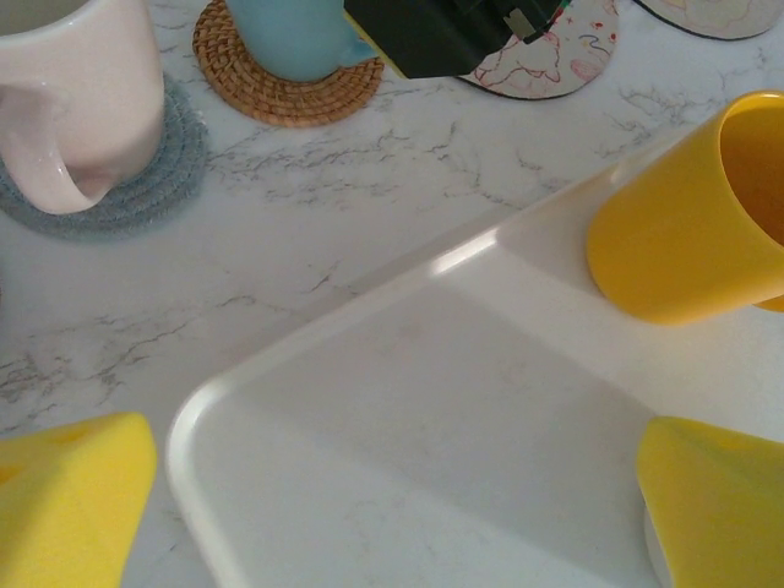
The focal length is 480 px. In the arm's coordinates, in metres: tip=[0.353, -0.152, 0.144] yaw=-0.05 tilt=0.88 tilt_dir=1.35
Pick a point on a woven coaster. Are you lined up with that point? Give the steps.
Woven coaster: pixel (288, 92)
Going straight down, the gripper lands at: (337, 452)
Error right in the image ≈ -0.039 m
Error up in the image ≈ 0.189 m
Image right, in the arm's axes = (cos(yaw), sin(yaw)) = (cos(-0.05), sin(-0.05)) = (0.999, -0.050)
Image up, in the arm's axes = (-sin(yaw), cos(yaw)) = (0.050, 0.999)
Move = error right × image right + error up × image up = -0.039 × (0.999, -0.050) + 0.189 × (0.050, 0.999) = (-0.030, 0.191) m
Target = tip + move = (0.353, -0.152) + (-0.030, 0.191) = (0.323, 0.039) m
Distance to move = √((-0.030)² + 0.191²) = 0.193 m
Lined up (within 0.02 m)? 0.193 ≥ 0.02, so no
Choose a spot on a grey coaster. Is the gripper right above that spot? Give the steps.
Grey coaster: pixel (135, 202)
Going straight down, the gripper lands at: (337, 452)
Error right in the image ≈ -0.105 m
Error up in the image ≈ 0.112 m
Image right, in the arm's axes = (cos(yaw), sin(yaw)) = (cos(-0.05), sin(-0.05)) = (0.999, -0.050)
Image up, in the arm's axes = (-sin(yaw), cos(yaw)) = (0.050, 0.999)
Move = error right × image right + error up × image up = -0.105 × (0.999, -0.050) + 0.112 × (0.050, 0.999) = (-0.099, 0.117) m
Target = tip + move = (0.353, -0.152) + (-0.099, 0.117) = (0.254, -0.035) m
Distance to move = √((-0.099)² + 0.117²) = 0.153 m
Lined up (within 0.02 m)? 0.153 ≥ 0.02, so no
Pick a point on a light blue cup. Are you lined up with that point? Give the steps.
Light blue cup: pixel (294, 31)
Going straight down, the gripper lands at: (337, 452)
Error right in the image ≈ -0.035 m
Error up in the image ≈ 0.187 m
Image right, in the arm's axes = (cos(yaw), sin(yaw)) = (cos(-0.05), sin(-0.05)) = (0.999, -0.050)
Image up, in the arm's axes = (-sin(yaw), cos(yaw)) = (0.050, 0.999)
Move = error right × image right + error up × image up = -0.035 × (0.999, -0.050) + 0.187 × (0.050, 0.999) = (-0.026, 0.189) m
Target = tip + move = (0.353, -0.152) + (-0.026, 0.189) = (0.327, 0.037) m
Distance to move = √((-0.026)² + 0.189²) = 0.191 m
Lined up (within 0.02 m)? 0.191 ≥ 0.02, so no
